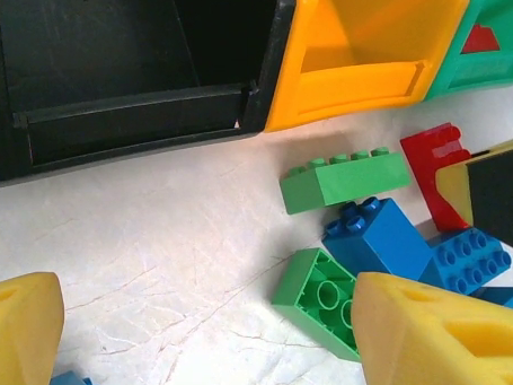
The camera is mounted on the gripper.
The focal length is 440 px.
Operator: Before the grasp: does the long green brick at (x=344, y=176) fit within a 1.3 cm grip aperture?
A: Yes
B: No
Robot: B
Operator: How far away from the viewer does the blue brick at (x=380, y=236) sit?
A: 22.1 cm
B: 11.8 cm
Robot: A
Operator: Length of the long green brick at (x=344, y=176)?
A: 4.9 cm
B: 10.4 cm
C: 7.2 cm
Robot: C
Operator: Based on this photo, what's the distance between the blue brick at (x=380, y=236) and the long green brick at (x=344, y=176)?
A: 0.5 cm
B: 0.9 cm
C: 1.8 cm
D: 3.5 cm
Robot: D
